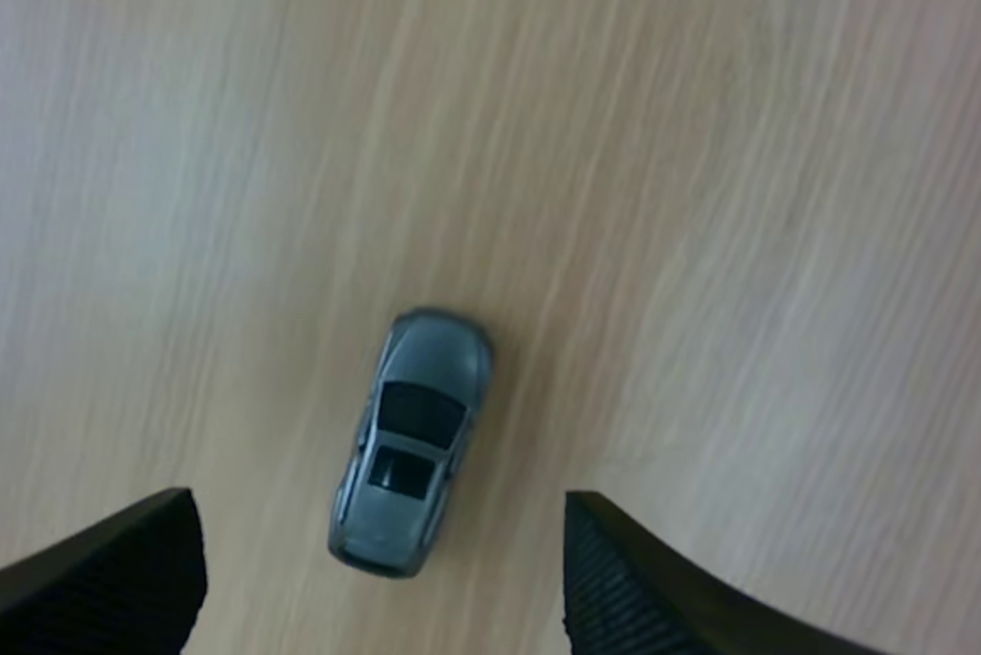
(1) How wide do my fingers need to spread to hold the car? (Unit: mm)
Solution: 26 mm
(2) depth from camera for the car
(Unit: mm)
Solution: 156 mm
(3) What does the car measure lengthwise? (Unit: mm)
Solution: 67 mm
